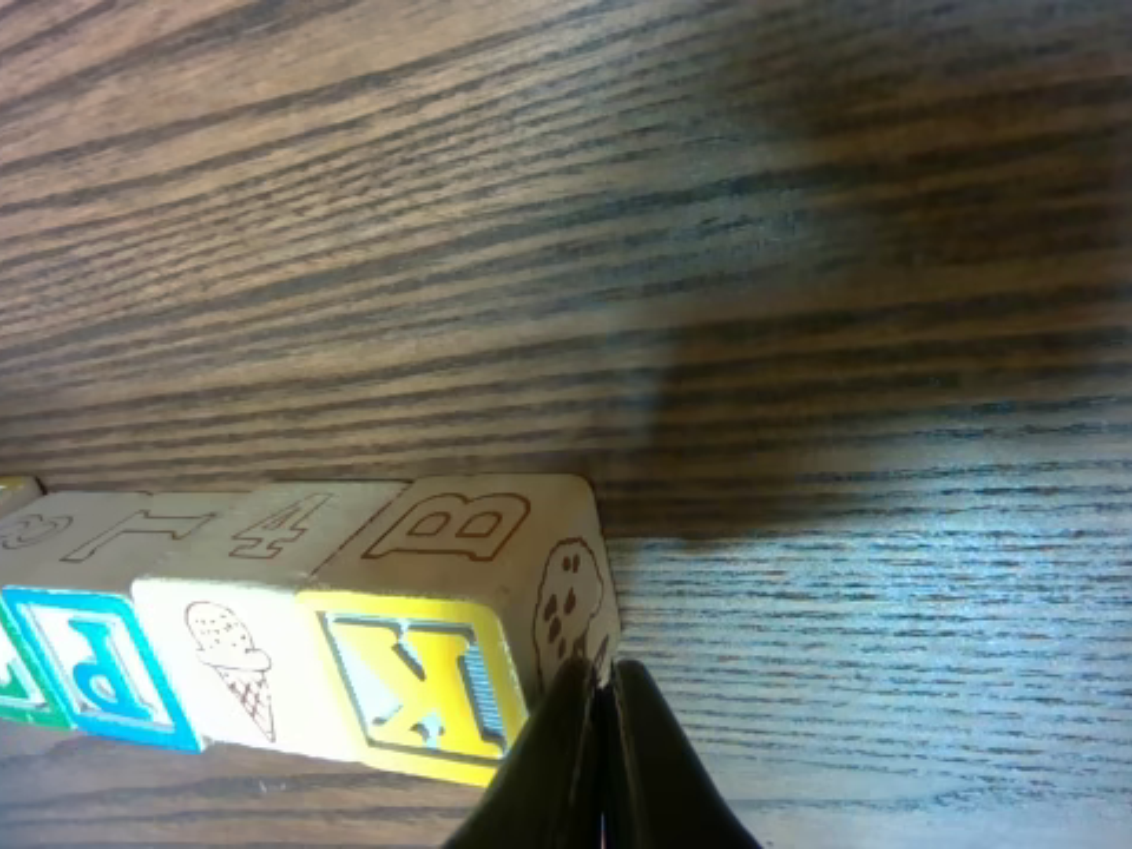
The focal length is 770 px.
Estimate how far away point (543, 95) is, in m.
0.089
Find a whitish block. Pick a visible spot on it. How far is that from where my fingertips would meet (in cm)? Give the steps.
Where the fingertips would meet: at (598, 702), depth ≈ 9.5 cm
Whitish block: at (220, 611), depth ≈ 10.0 cm
Ahead = object depth − fingertip depth = 10.0 − 9.5 = 0.5 cm
Right of the fingertips ≈ -5.0 cm
Down from the fingertips ≈ -1.0 cm
Distance = √(ahead² + right² + down²) = √(0.5² + (-5.0)² + (-1.0)²) = 5.1 cm
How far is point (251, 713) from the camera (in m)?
0.107
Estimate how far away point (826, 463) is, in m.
0.096
